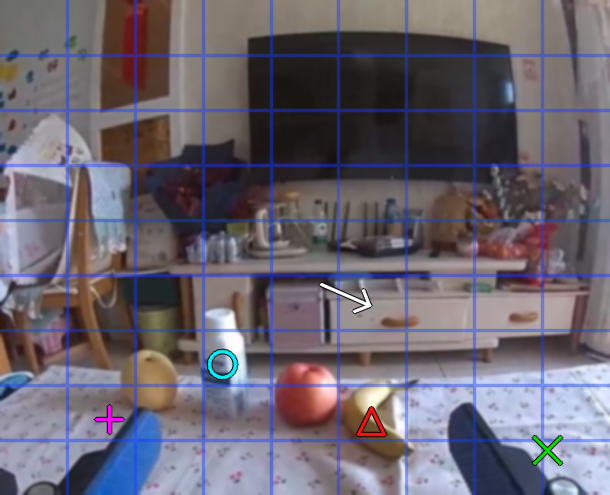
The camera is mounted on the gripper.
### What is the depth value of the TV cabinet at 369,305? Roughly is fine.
It's roughly 147 cm from the lens.

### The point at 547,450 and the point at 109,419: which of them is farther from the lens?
The point at 109,419 is more distant.

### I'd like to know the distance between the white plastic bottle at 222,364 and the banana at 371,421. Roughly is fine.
Just about 19 cm.

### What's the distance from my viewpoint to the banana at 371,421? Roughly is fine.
I'd say 39 cm.

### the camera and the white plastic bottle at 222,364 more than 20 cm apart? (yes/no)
yes

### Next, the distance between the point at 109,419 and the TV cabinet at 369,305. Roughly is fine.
About 116 cm.

